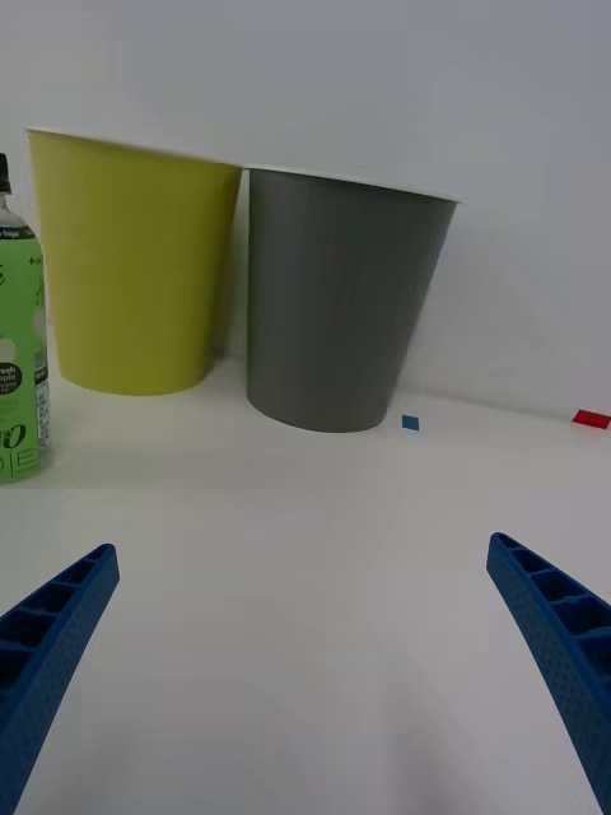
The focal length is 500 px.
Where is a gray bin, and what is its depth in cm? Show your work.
Location: (336, 296)
Edge pixels: (312, 430), (353, 182)
Size in the image = √((353 - 312)² + (430 - 182)²) = 251 px
Real size ≈ 22.8 cm
Depth = focal length · real size / size in the image = 500 · 22.8 / 251 = 45.4 cm
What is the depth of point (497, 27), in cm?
48.1
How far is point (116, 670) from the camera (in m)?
0.228
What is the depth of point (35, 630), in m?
0.117
